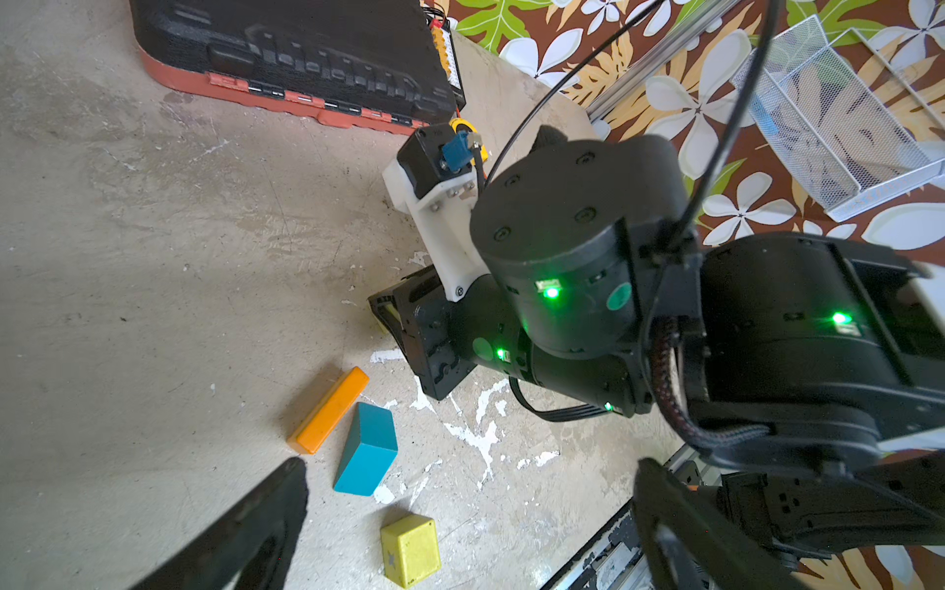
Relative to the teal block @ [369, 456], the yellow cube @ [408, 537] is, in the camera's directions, 1.1 inches to the right, 1.9 inches down and 0.2 inches back.
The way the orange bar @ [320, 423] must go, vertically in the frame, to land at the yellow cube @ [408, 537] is down.
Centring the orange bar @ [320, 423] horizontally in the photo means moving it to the right.
